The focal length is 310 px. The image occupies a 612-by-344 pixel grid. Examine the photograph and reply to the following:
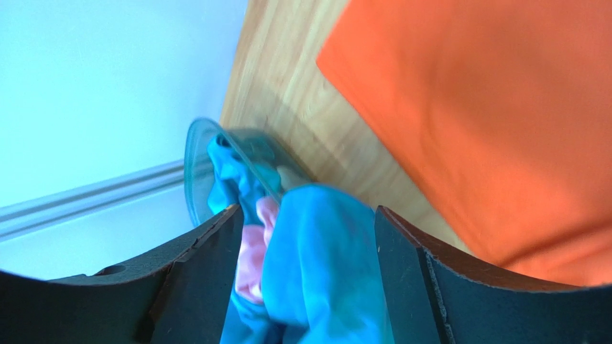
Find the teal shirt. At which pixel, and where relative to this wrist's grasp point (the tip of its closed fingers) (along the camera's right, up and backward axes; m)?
[323,265], offset (0.009, -0.037, -0.044)

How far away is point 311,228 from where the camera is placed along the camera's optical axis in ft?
0.701

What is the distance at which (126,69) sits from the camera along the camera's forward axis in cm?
33.2

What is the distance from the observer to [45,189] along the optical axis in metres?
0.401

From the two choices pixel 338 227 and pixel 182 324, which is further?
pixel 338 227

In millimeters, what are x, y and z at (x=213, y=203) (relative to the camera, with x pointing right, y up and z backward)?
(-122, -36, -390)

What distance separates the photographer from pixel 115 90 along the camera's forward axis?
13.56 inches

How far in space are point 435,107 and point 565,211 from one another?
0.103 metres

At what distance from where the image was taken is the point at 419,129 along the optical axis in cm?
24.0

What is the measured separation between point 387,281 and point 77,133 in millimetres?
395

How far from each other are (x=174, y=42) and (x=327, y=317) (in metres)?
0.321

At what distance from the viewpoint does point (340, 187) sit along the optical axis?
1.071ft

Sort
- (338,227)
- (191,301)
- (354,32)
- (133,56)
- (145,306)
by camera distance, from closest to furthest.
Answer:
(145,306)
(191,301)
(338,227)
(354,32)
(133,56)

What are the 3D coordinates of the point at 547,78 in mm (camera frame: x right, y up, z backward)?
(133, 54, -172)

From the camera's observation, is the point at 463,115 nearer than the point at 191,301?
No

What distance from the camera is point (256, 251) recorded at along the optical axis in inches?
10.96

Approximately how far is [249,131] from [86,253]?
29.4 centimetres

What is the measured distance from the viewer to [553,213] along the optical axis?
0.189m
